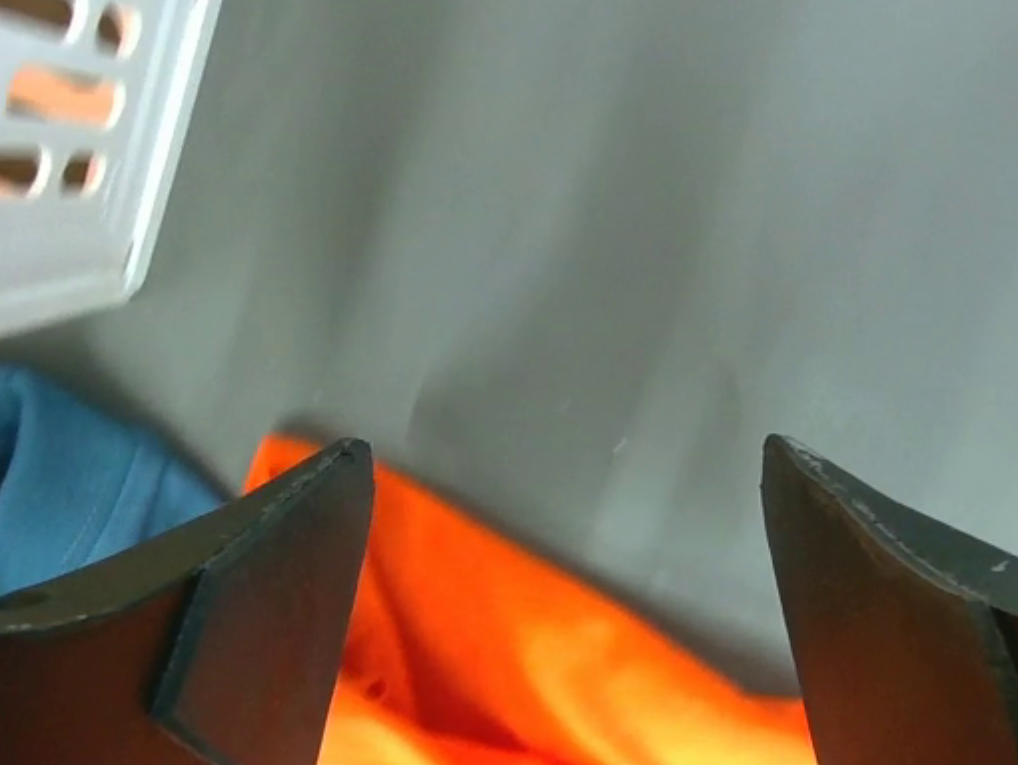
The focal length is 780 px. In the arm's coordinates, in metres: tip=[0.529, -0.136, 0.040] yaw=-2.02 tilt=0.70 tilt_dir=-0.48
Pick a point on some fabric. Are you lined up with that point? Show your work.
Fabric: pixel (506, 704)
Where the gripper would land if lowered vertically: (563, 436)
Gap right in the picture ~ -0.012 m
Gap up in the picture ~ -0.059 m
Picture right, in the arm's axes = (cos(yaw), sin(yaw)) = (cos(-2.02), sin(-2.02)) = (-0.434, -0.901)
Picture up, in the arm's axes = (-sin(yaw), cos(yaw)) = (0.901, -0.434)
Move = gap right * picture right + gap up * picture up = -0.012 * (-0.434, -0.901) + (-0.059) * (0.901, -0.434) = (-0.048, 0.036) m
Target = tip + move = (0.529, -0.136) + (-0.048, 0.036) = (0.481, -0.100) m
Distance to move = sqrt((-0.048)**2 + 0.036**2) = 0.060 m
Lined up (within 0.02 m)? 0.060 >= 0.02, so no
